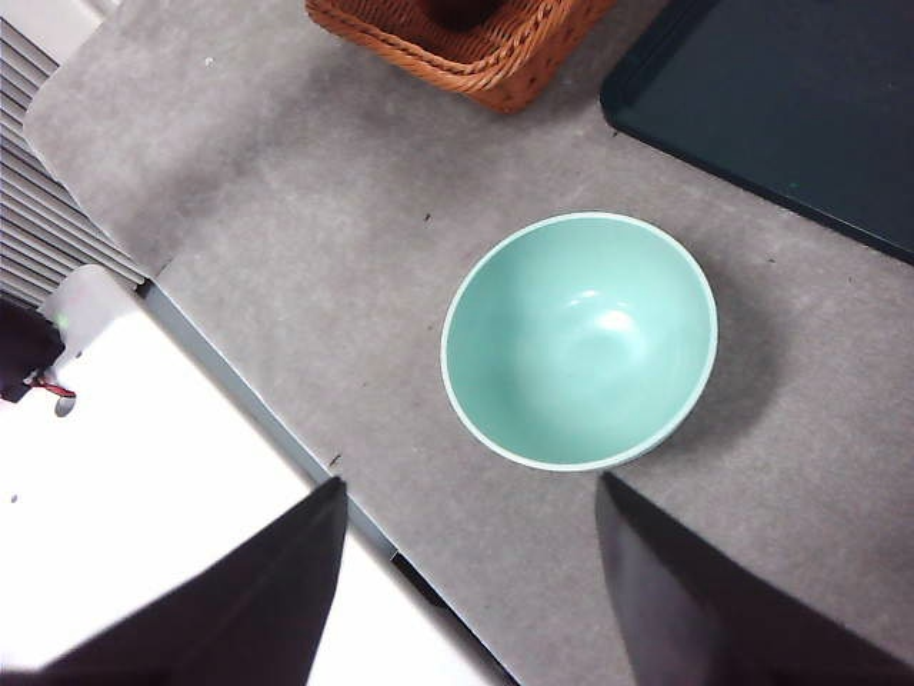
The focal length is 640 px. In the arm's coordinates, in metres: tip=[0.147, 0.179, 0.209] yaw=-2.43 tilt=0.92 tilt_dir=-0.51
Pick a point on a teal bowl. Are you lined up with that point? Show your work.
Teal bowl: pixel (580, 339)
Where the gripper would land if it went straight down: (644, 597)
Error right in the image ≈ -0.015 m
Error up in the image ≈ 0.122 m
Image right, in the arm's axes = (cos(yaw), sin(yaw)) = (cos(-2.43), sin(-2.43)) = (-0.757, -0.653)
Image up, in the arm's axes = (-sin(yaw), cos(yaw)) = (0.653, -0.757)
Move = error right × image right + error up × image up = -0.015 × (-0.757, -0.653) + 0.122 × (0.653, -0.757) = (0.091, -0.083) m
Target = tip + move = (0.147, 0.179) + (0.091, -0.083) = (0.238, 0.096) m
Length of the move = √(0.091² + (-0.083)²) = 0.123 m
Lined up (within 0.02 m)? 0.123 ≥ 0.02, so no
